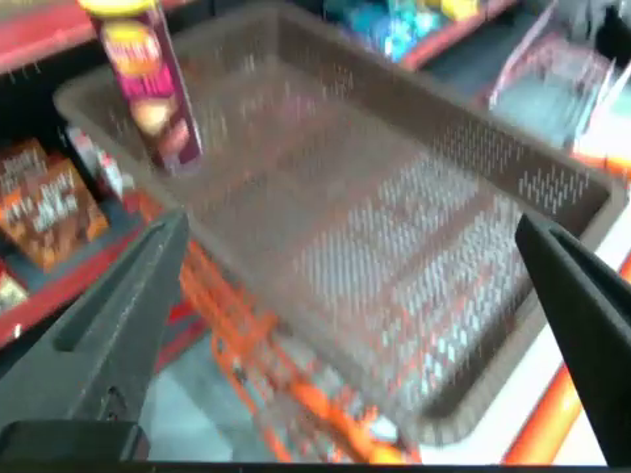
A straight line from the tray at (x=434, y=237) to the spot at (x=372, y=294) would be 0.103 metres long.
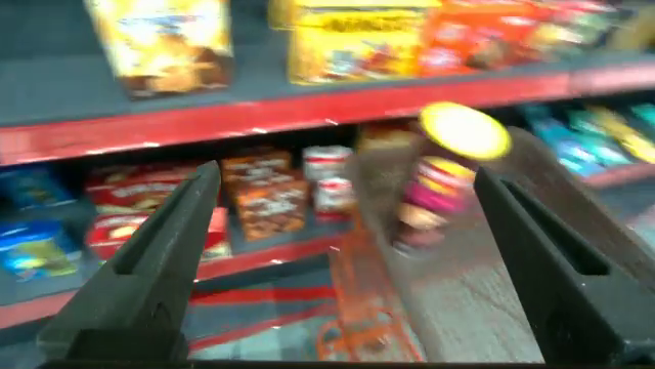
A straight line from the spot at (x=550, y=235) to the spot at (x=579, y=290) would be 0.023 metres long.
